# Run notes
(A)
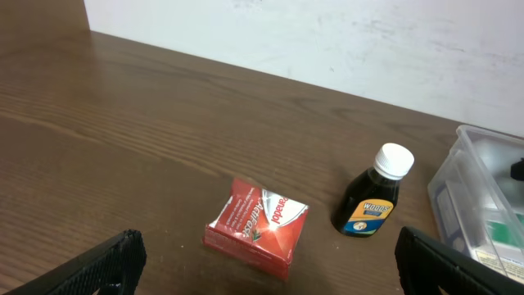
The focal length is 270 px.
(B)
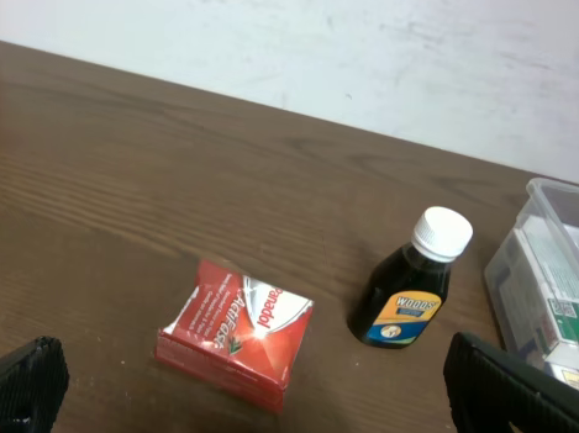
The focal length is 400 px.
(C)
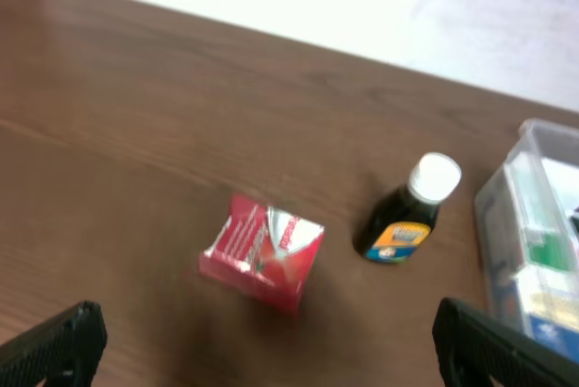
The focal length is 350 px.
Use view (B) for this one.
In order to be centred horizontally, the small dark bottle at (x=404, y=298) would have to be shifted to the left.
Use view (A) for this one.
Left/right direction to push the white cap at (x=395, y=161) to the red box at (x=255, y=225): left.
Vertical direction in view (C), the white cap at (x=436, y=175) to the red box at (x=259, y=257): down.
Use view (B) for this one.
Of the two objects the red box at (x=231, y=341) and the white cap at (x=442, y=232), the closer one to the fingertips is the red box.
